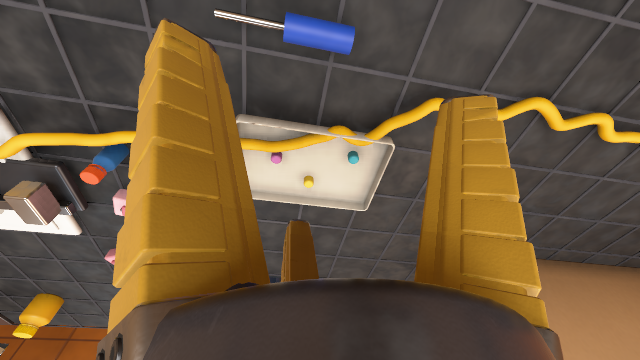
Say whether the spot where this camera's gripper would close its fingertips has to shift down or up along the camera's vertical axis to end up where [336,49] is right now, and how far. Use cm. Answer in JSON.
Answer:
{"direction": "up", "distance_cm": 12.1}

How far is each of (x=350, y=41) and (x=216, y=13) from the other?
0.137m

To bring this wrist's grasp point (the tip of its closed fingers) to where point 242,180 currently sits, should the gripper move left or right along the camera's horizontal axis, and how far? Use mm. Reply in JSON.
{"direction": "left", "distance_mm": 20}

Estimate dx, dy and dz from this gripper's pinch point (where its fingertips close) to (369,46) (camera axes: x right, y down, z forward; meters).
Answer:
(0.057, -0.135, 0.160)

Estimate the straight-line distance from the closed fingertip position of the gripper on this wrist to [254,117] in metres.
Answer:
0.227

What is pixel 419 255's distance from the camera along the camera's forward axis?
2.67 inches

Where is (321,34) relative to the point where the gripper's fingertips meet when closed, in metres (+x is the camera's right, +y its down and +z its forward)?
(0.002, -0.130, 0.127)

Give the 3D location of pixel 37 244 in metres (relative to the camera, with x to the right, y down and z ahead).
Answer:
(-0.577, 0.132, 0.521)

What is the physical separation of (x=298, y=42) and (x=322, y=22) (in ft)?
0.102

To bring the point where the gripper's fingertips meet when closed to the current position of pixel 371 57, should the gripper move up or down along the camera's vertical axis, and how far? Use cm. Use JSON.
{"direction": "up", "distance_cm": 12.6}

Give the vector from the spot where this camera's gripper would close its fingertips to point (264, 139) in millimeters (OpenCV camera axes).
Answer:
(-79, -39, 229)

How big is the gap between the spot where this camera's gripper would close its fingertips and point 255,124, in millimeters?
215

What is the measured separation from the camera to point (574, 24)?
0.285 meters

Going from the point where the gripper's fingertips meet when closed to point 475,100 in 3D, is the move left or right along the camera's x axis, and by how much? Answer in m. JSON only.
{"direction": "right", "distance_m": 0.065}

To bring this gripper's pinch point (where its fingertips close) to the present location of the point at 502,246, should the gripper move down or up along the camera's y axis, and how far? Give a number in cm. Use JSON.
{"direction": "down", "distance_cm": 3.5}

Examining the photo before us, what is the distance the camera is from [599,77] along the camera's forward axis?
12.81 inches

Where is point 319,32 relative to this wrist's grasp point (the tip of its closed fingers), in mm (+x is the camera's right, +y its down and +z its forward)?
(0, -132, 126)

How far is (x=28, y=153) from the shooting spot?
0.364 m

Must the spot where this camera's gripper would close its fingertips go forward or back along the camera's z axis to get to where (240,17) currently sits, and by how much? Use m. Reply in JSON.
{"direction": "forward", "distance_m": 0.123}

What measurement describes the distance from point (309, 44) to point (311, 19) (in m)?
0.023
